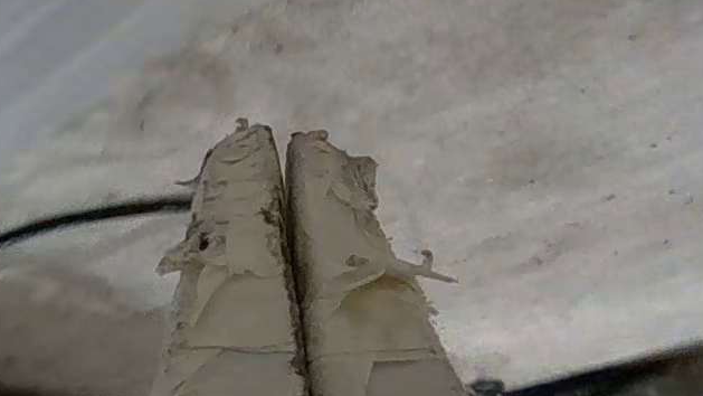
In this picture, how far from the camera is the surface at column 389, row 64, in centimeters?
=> about 31 centimeters
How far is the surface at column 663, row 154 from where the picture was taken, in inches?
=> about 18 inches
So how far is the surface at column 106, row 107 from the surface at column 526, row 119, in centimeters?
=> about 21 centimeters
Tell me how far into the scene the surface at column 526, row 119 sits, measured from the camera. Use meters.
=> about 0.38 meters
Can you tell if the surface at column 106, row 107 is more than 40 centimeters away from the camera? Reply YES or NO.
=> NO
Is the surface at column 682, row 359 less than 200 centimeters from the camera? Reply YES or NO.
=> YES
